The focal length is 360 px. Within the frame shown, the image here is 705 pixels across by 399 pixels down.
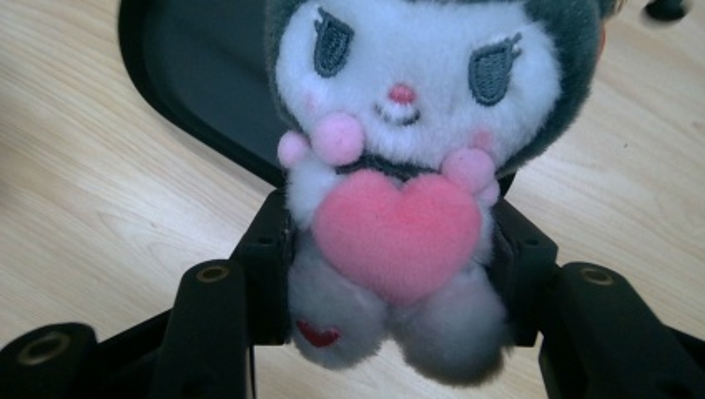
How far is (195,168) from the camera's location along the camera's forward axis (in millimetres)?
276

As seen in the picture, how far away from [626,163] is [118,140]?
15.21 inches

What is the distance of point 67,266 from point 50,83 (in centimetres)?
14.3

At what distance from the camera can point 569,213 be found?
27.0 centimetres

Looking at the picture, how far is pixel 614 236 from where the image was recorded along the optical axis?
270 millimetres

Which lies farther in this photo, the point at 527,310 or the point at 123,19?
the point at 123,19

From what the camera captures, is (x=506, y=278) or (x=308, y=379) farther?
(x=308, y=379)

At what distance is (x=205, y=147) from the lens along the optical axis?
0.903 feet

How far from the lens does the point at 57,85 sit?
278 millimetres

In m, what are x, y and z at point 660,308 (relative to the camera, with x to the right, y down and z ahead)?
(0.232, 0.082, 0.270)

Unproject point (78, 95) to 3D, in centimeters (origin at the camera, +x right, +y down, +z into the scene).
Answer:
(-21.1, -8.0, 27.8)

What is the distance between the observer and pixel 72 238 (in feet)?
0.913

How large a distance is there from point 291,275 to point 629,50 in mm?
319

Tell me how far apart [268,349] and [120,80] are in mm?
236

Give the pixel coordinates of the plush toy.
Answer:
(399, 167)

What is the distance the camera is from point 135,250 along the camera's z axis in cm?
27.7

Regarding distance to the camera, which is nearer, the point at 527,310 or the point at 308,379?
the point at 527,310

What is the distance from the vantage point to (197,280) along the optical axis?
2.65 inches
